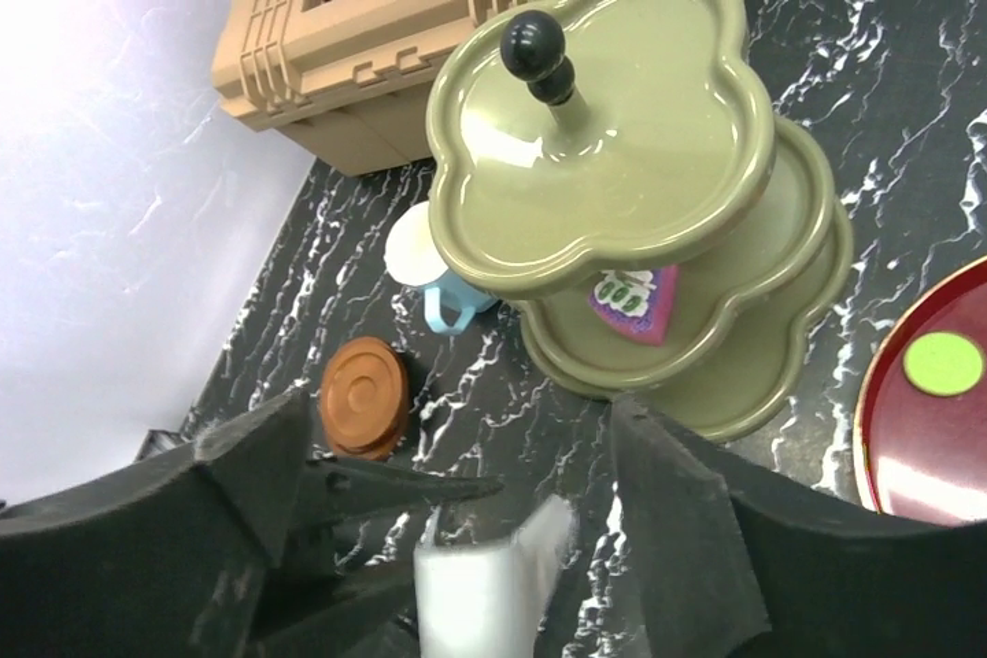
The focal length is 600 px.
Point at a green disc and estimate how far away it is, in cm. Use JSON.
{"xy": [945, 363], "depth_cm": 40.3}
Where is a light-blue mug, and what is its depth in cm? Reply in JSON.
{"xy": [416, 266], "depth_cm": 53.0}
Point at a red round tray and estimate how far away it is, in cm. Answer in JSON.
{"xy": [953, 453], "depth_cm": 39.4}
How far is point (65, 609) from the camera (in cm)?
6.5
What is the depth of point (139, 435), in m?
0.797
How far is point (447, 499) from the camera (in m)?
0.239
